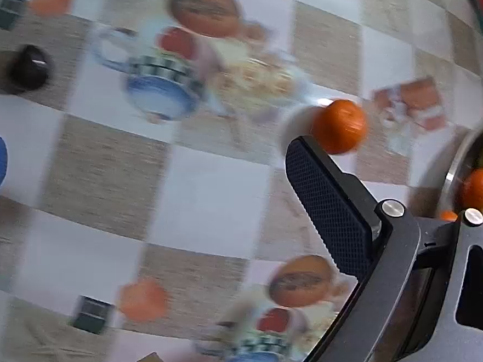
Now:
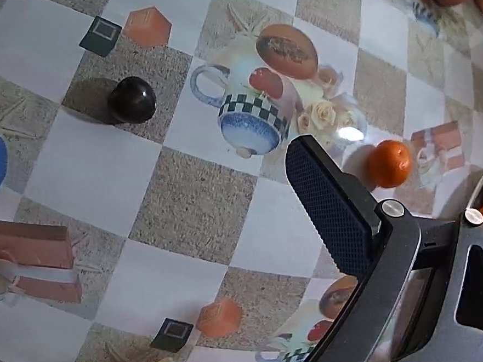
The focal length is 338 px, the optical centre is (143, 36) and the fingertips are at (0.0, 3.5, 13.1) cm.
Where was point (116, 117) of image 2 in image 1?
[15, 86]
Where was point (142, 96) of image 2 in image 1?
[33, 63]
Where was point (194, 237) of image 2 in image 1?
[102, 209]
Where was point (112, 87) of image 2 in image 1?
[15, 59]
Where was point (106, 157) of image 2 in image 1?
[11, 127]
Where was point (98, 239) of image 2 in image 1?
[9, 209]
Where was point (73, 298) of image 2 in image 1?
out of view
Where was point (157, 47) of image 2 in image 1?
[59, 16]
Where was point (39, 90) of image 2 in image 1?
out of view
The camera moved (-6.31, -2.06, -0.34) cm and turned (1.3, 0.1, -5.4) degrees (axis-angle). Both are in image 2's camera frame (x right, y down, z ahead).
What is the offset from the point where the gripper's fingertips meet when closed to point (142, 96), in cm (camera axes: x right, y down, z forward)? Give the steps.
Match in image 1: (33, 63)
Lens distortion: small
Without the rotation = (33, 63) rotated by (-1.3, -0.1, 5.4) degrees = (30, 60)
Disparity in x = 30 - 142 = -112 px
Pixels from centre = 30 - 143 = -113 px
Depth = (focal length × move right - pixels from centre × move ahead) / disparity = (338 × (-6.31) - (-113) × (-0.34)) / (-112) = (-2132.78 - 38.42) / (-112) = -2171.2 / (-112) = 19.4 cm
Right of the camera = (x - centre x) × depth / focal length = (142 - 143) × 19.4 / 338 = -0.1 cm
Down from the camera = (y - centre y) × depth / focal length = (96 - 36) × 19.4 / 338 = 3.4 cm
Offset = (right, down, depth) - fingertips = (-0.1, 3.4, 19.4) - (0.0, 3.5, 13.1) = (-0.1, -0.1, 6.3) cm
Between the fingers? no
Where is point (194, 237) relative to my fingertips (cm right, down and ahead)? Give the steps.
Match in image 1: (102, 209)
Lens distortion: too large to triangulate
Depth by eye ≈ 17.6 cm
Right of the camera ≈ 3.1 cm
Down from the camera ≈ 12.1 cm
Offset = (right, down, depth) - fingertips = (3.1, 12.1, 17.6) - (0.0, 3.5, 13.1) = (3.1, 8.6, 4.5) cm
Between the fingers? no
